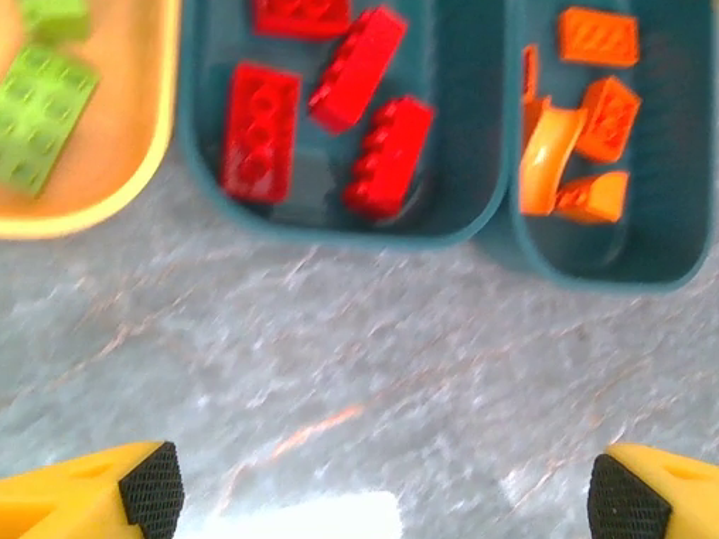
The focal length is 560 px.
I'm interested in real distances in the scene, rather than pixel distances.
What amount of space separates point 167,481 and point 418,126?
0.246 metres

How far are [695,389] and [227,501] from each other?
1.222 feet

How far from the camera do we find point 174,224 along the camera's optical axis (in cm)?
28.5

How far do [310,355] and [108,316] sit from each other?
4.16 inches

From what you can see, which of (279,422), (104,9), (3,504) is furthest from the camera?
(279,422)

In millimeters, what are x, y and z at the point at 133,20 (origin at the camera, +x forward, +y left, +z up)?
(270, 109, 121)

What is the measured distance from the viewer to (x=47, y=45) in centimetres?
25.6

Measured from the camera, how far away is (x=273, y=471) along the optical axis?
305mm

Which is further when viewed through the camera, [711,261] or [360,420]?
[711,261]

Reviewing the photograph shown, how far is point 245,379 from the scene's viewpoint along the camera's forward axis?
11.75 inches

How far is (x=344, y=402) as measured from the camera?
32.1cm

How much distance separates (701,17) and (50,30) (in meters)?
0.381

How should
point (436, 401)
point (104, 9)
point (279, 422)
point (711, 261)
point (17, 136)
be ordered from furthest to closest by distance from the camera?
point (711, 261) → point (436, 401) → point (279, 422) → point (104, 9) → point (17, 136)

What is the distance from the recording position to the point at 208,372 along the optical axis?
291 millimetres

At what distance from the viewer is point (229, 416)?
29.6 centimetres

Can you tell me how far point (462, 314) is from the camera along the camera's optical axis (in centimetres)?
35.2

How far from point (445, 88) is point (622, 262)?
17.7 centimetres

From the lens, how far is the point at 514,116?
28.5 centimetres

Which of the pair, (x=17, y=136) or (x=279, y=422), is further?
(x=279, y=422)

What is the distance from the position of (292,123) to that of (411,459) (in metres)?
0.208

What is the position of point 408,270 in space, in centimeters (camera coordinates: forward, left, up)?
(33.7, -3.0, -0.1)

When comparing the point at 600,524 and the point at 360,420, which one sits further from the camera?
the point at 360,420

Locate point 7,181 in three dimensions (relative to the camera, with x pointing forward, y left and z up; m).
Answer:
(0.245, 0.153, 0.038)
